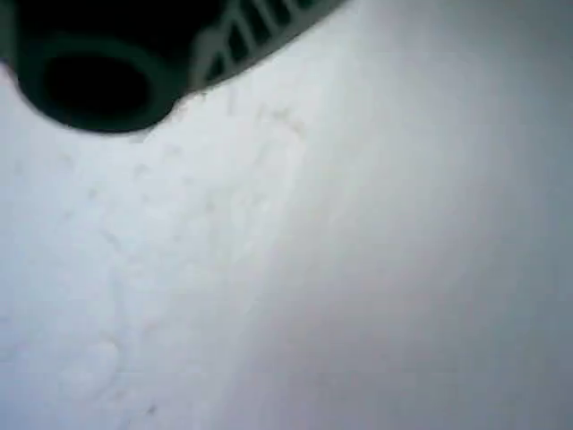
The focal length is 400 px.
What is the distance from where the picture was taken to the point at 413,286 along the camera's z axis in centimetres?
27.0

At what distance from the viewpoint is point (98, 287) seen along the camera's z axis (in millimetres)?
244

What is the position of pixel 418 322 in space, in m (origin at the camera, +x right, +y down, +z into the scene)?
(0.081, 0.072, 0.269)

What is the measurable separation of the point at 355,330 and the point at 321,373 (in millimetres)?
35

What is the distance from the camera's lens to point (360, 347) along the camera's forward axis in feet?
0.865

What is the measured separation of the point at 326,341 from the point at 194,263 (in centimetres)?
9.8

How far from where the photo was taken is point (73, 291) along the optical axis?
24.2 centimetres

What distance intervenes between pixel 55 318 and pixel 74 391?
0.045 meters

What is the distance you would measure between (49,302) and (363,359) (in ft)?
0.644

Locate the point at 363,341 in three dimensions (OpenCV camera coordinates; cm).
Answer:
(4.3, 8.3, 26.4)

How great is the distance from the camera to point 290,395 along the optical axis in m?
0.256

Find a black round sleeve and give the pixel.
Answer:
(90, 75)

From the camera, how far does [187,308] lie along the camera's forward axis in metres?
0.250

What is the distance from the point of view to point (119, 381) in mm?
244

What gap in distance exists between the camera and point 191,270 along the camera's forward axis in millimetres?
251
